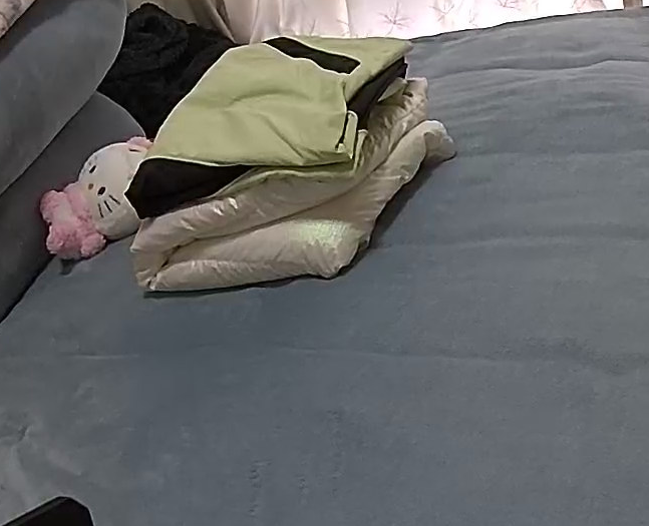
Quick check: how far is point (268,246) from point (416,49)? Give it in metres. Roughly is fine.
The distance is about 0.87 metres.
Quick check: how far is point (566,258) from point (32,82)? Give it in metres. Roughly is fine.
The distance is about 0.82 metres.
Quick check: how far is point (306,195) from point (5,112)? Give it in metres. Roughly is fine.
The distance is about 0.56 metres.
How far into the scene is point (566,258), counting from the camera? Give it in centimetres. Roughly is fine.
Approximately 49 centimetres.
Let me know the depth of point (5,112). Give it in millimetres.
828 millimetres from the camera.
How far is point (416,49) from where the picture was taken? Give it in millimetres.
1311 millimetres, roughly.
